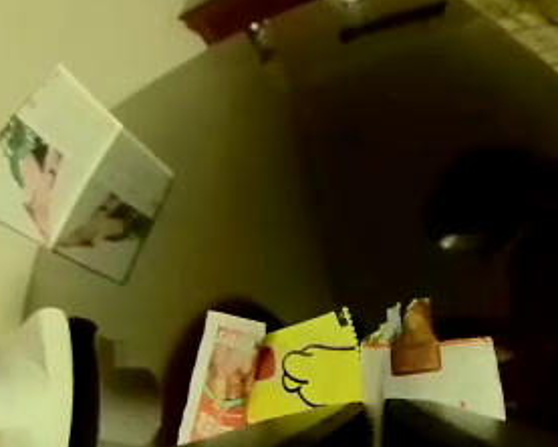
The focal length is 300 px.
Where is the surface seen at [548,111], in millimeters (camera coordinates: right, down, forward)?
(185, -87, 155)

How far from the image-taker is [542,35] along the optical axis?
1.287m

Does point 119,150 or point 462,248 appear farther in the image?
point 119,150

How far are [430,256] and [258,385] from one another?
11.5 cm

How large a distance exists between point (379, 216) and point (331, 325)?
0.263 ft

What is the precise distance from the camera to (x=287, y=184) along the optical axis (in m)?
0.239

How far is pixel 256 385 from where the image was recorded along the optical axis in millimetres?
145

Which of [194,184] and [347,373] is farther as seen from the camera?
[194,184]

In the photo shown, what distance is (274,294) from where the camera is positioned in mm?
195

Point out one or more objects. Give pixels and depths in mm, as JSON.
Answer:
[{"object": "glossy dark desk", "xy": [540, 262], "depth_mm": 117}]

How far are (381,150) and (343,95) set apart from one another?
8.4 cm

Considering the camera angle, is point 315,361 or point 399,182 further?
point 399,182

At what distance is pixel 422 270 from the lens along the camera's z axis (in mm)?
153

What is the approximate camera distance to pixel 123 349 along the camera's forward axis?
0.791ft

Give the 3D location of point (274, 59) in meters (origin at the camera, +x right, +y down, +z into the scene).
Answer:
(-0.013, -0.200, 0.360)

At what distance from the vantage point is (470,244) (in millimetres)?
145

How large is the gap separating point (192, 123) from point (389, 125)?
0.244 metres

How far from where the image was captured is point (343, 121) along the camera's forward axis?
0.802ft
